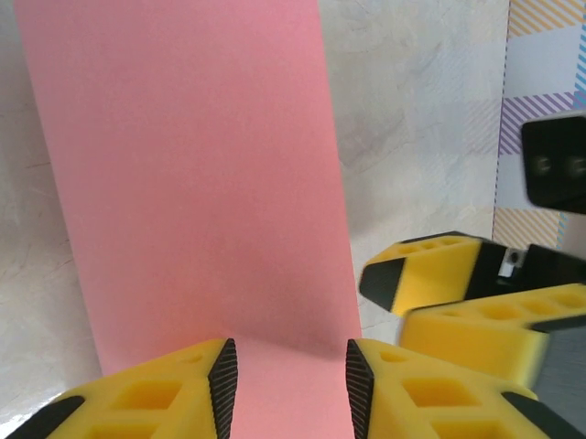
1. How far away from the viewer does the spot at x=164, y=92 sit, in inches? Roughly is fine. Return JSON.
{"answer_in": 4}
2. Which sits further from the lens, the spot at x=16, y=180 or the spot at x=430, y=155? Return JSON.
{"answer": "spot at x=430, y=155"}
3. Find the depth of the paper at x=191, y=183. Answer in inches. Roughly is fine. Return JSON.
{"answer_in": 4}
4. Estimate the distance between the camera and the spot at x=237, y=175. Answer in inches. Roughly is fine. Return JSON.
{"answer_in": 4}
5. 10 inches: is the spot at x=270, y=176 farther than that from the camera? Return JSON.
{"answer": false}
6. Please verify whether the lens is less than 14 inches from the spot at x=548, y=240. Return JSON.
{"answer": false}
